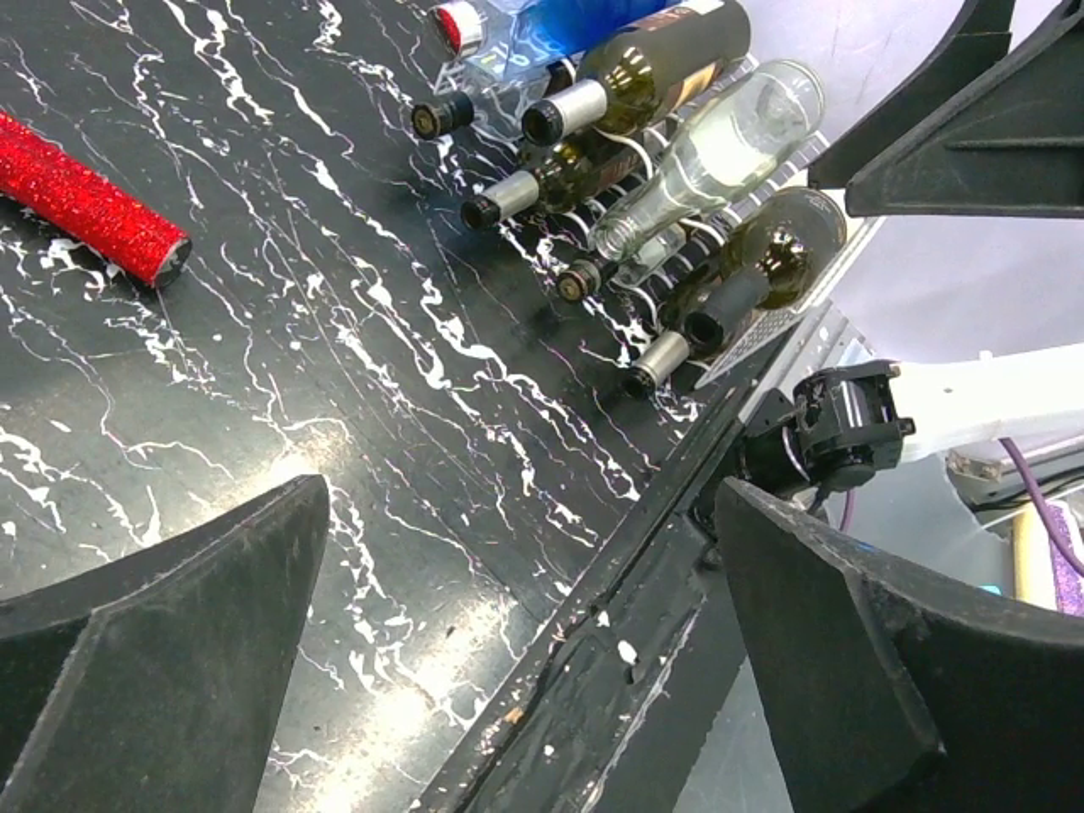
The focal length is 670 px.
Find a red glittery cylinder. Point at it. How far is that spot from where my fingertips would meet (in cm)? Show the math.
Where the fingertips would meet: pixel (521, 493), depth ≈ 14.9 cm
Red glittery cylinder: pixel (85, 195), depth ≈ 38.8 cm
Forward = object depth - fingertip depth = 38.8 - 14.9 = 23.9 cm
Right of the fingertips ≈ -26.1 cm
Down from the fingertips ≈ -14.6 cm
Distance = √(forward² + right² + down²) = √(23.9² + (-26.1)² + (-14.6)²) = 38.3 cm
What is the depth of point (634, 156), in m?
0.61
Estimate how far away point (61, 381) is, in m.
0.37
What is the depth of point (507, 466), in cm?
49.1
